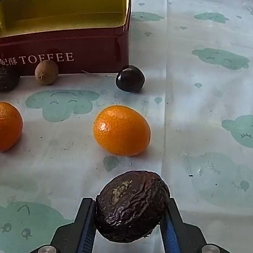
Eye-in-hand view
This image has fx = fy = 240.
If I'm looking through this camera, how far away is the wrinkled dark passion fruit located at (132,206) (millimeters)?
Roughly 102 mm.
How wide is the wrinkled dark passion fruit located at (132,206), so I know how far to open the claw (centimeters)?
roughly 3.2 cm
